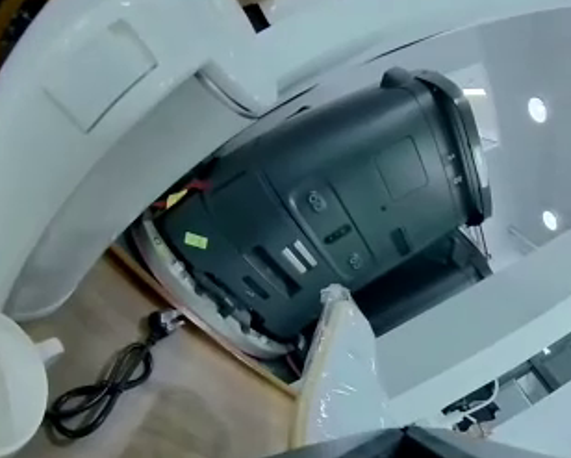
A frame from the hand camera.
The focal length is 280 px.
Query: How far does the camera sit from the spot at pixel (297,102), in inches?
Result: 72.5
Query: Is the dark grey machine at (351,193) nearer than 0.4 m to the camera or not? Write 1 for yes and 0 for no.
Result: 0
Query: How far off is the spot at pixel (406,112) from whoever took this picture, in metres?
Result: 0.707
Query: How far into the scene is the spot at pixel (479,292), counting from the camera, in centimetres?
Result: 72.6
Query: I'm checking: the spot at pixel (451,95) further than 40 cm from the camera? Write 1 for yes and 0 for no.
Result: 1
